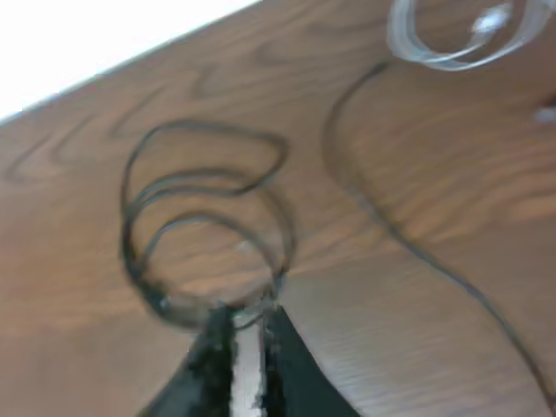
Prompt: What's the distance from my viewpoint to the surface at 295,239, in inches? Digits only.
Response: 16.6

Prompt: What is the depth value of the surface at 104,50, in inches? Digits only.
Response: 19.2

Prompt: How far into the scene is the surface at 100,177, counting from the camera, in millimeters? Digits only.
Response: 499

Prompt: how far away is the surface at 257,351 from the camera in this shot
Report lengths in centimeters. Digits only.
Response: 41.1

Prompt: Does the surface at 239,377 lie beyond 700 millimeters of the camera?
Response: No.

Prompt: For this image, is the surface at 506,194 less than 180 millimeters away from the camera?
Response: No.

